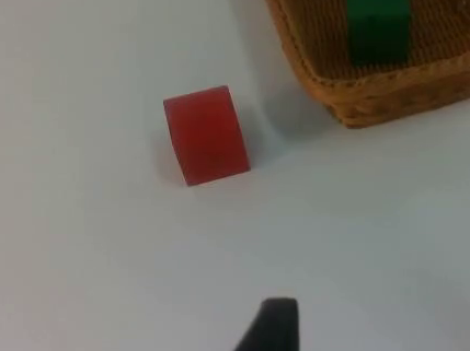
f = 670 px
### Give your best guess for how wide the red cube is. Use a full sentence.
To fit around the red cube, the fingers should spread 0.049 m.

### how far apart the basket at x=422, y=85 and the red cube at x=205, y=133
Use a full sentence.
Between the basket and the red cube, the distance is 0.159 m.

